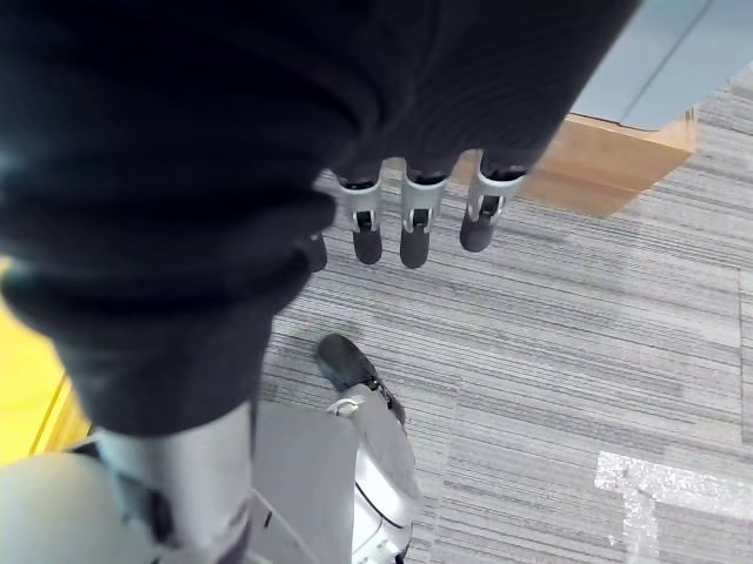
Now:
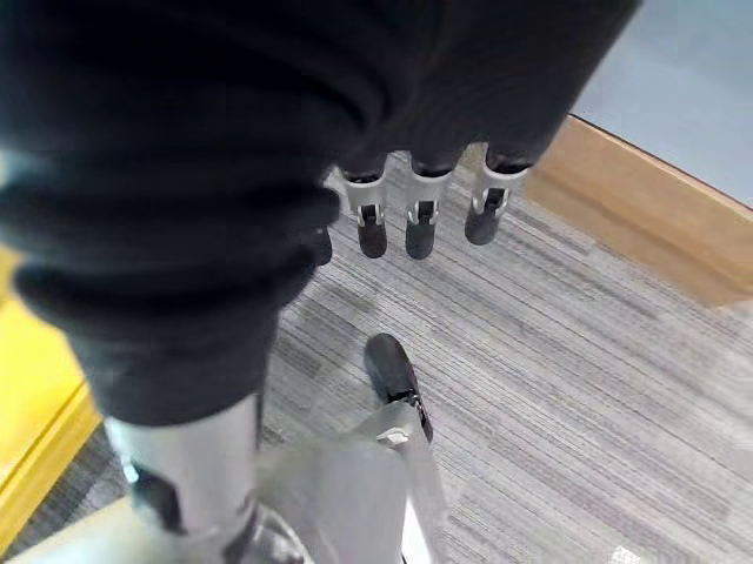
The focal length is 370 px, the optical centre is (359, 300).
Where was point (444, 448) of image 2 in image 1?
[419, 421]
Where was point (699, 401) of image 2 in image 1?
[623, 300]
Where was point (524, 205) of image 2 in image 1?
hidden
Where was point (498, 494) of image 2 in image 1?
[481, 444]
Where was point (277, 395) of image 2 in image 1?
hidden
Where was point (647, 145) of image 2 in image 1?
hidden
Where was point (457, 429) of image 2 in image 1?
[425, 399]
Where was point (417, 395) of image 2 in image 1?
[377, 380]
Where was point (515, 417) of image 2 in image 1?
[474, 369]
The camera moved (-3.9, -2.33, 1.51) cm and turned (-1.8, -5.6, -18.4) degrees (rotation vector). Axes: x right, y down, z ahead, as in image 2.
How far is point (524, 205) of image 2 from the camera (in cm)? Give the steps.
Match in image 1: hidden, so can't triangulate
Estimated depth ≈ 63.2 cm
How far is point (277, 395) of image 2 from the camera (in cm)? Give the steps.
Match in image 1: hidden, so can't triangulate
Estimated depth ≈ 58.9 cm
